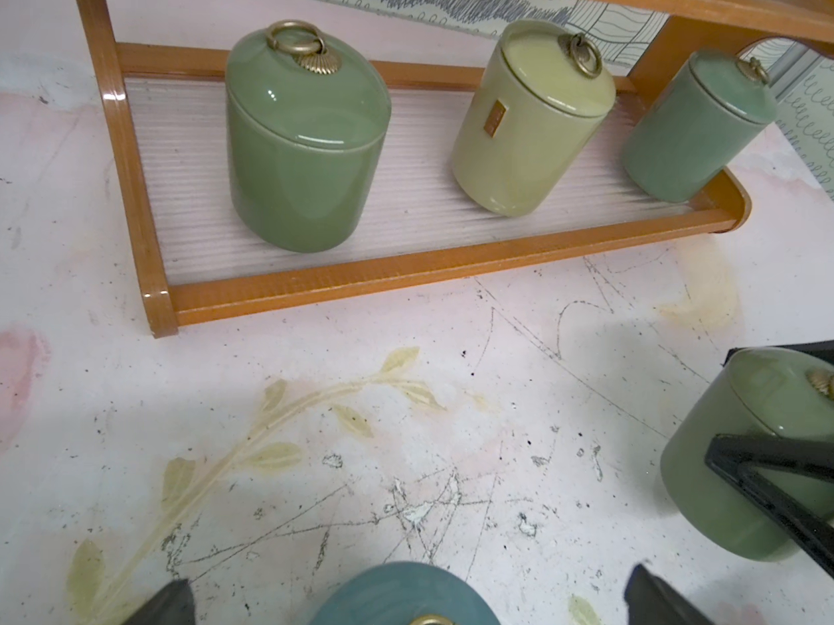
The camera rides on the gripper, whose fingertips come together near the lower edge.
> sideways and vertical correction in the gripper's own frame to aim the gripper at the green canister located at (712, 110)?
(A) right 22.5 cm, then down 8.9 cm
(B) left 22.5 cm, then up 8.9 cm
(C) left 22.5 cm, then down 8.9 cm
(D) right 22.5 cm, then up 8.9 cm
D
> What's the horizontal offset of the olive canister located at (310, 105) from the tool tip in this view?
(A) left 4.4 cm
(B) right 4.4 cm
A
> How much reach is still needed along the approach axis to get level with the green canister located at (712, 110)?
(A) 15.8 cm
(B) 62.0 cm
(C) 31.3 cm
C
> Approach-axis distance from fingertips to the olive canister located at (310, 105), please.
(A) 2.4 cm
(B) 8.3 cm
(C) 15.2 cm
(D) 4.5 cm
C
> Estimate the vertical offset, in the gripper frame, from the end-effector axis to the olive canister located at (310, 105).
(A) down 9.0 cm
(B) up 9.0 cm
B
